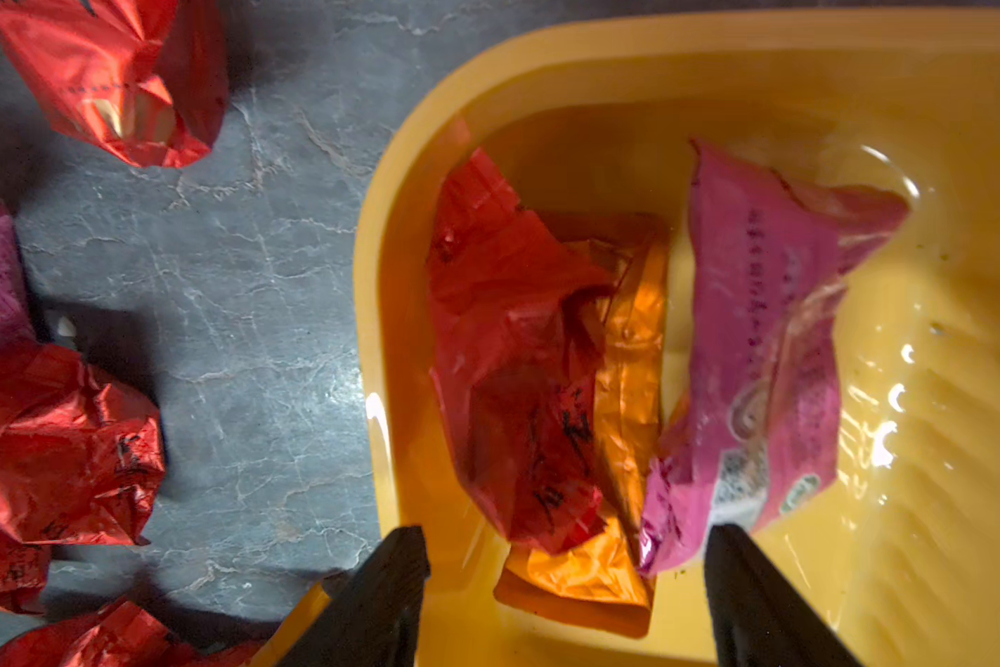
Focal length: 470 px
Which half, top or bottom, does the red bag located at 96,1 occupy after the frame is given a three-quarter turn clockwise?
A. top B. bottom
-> B
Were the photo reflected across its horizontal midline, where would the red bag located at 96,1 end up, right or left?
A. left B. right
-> A
